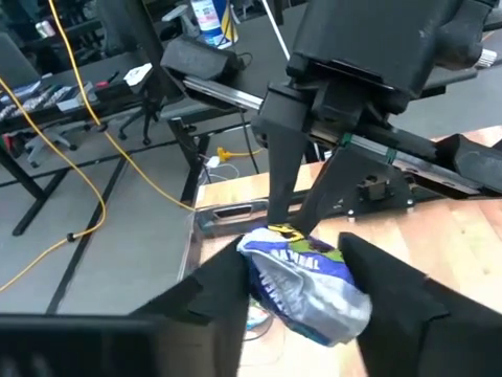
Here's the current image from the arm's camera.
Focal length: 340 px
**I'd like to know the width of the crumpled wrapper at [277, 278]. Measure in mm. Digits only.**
25

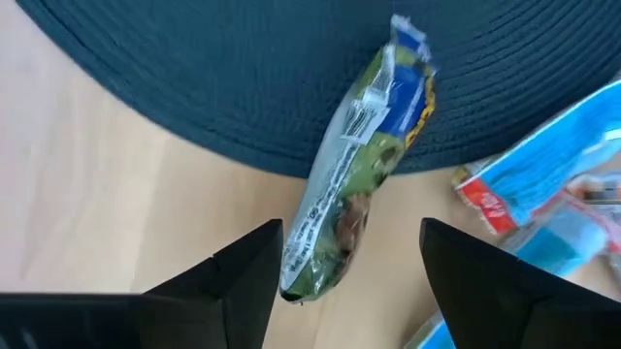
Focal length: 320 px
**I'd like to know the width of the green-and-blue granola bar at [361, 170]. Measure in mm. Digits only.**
30

